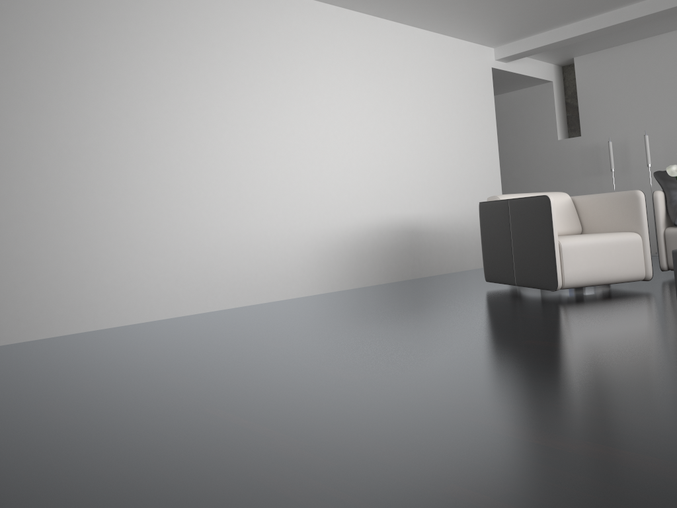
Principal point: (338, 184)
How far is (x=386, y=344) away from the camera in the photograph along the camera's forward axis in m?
2.63

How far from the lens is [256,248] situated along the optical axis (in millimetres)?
4403

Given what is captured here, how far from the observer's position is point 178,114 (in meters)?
4.09

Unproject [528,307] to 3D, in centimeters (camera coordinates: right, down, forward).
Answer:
(112, 72, 342)

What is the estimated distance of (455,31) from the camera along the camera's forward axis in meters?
6.11

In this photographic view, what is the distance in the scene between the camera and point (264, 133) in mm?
4556

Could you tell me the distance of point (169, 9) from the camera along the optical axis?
412 cm

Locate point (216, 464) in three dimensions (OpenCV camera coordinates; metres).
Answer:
(-0.29, 0.66, 1.38)

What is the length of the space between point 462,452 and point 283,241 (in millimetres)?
3298

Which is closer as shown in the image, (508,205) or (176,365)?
(176,365)

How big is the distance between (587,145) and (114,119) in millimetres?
5798

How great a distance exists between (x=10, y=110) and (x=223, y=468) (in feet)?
9.29

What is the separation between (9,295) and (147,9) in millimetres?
2040

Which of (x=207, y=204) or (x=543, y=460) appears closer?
(x=543, y=460)

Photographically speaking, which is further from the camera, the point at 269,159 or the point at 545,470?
the point at 269,159

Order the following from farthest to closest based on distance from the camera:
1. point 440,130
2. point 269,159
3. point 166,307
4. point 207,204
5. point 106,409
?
point 440,130 > point 269,159 > point 207,204 > point 166,307 > point 106,409

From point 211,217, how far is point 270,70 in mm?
1294

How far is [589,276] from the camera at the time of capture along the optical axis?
371cm

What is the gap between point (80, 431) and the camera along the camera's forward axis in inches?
66.3

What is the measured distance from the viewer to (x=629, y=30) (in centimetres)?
647

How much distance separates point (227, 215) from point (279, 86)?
45.2 inches

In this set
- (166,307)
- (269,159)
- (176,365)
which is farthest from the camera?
(269,159)

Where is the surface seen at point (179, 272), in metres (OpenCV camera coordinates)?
(-1.09, 0.60, 3.98)
